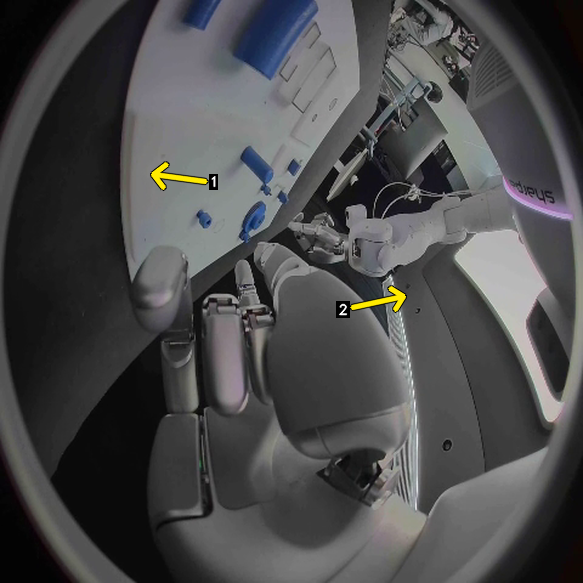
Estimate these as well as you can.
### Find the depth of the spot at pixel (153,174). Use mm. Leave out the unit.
80

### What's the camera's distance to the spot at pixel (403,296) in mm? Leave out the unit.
1987

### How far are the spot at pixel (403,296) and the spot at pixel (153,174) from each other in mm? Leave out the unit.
2596

